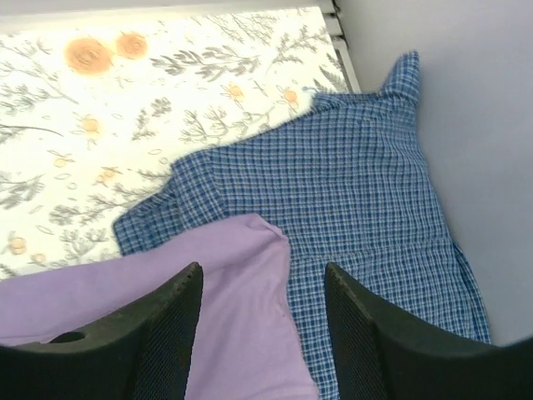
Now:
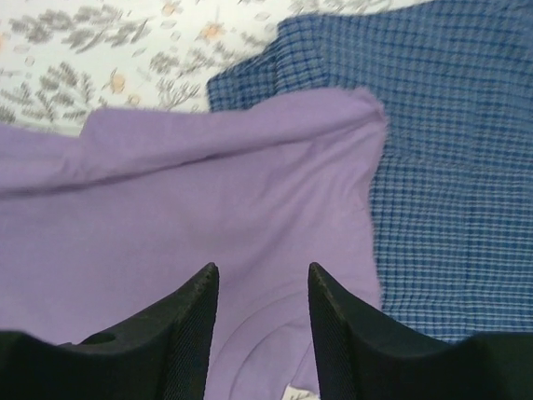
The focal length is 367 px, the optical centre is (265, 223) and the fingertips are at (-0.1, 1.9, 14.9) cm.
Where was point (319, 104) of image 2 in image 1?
[225, 236]
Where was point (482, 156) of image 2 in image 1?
[374, 239]
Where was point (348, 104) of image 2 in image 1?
[249, 233]
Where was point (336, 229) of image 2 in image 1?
[265, 341]
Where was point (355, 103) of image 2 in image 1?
[256, 231]
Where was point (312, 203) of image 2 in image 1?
[237, 323]
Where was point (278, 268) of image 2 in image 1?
[218, 395]
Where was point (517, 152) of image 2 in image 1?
[400, 230]
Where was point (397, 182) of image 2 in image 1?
[309, 281]
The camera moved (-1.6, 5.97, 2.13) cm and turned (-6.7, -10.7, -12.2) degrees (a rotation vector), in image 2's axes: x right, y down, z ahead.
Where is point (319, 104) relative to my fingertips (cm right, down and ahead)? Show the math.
Match in image 1: (225, 236)
Lens distortion: small
Without the rotation = (225, 236) rotated by (6.7, 10.7, 12.2) degrees = (296, 192)
Disparity in y = 192 - 104 = 88 px
Pixels from centre = 192 - 223 = -31 px
Depth = (focal length · move down - pixels from centre · move ahead) / disparity = (367 · 5.97 - (-31) · 2.13) / 88 = (2190.99 - (-66.03)) / 88 = 2257.02 / 88 = 25.6 cm
Right of the camera = (x - centre x) · depth / focal length = (319 - 265) · 25.6 / 367 = 3.8 cm
Down from the camera = (y - centre y) · depth / focal length = (104 - 223) · 25.6 / 367 = -8.3 cm
From the fingertips = (right, down, depth) - fingertips = (3.8, -8.3, 25.6) - (-0.1, 1.9, 14.9) = (3.9, -10.2, 10.7) cm
Between the fingers? no
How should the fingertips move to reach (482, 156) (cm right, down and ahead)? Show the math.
Match in image 1: (374, 239)
Lens distortion: small
Without the rotation = (374, 239) rotated by (6.7, 10.7, 12.2) degrees = (451, 228)
Disparity in y = 228 - 156 = 72 px
Pixels from centre = 228 - 223 = 5 px
Depth = (focal length · move down - pixels from centre · move ahead) / disparity = (367 · 5.97 - 5 · 2.13) / 72 = (2190.99 - 10.65) / 72 = 2180.34 / 72 = 30.3 cm
Right of the camera ≈ 18.1 cm
Down from the camera ≈ -5.6 cm
From the fingertips = (right, down, depth) - fingertips = (18.1, -5.6, 30.3) - (-0.1, 1.9, 14.9) = (18.2, -7.5, 15.4) cm
Between the fingers? no
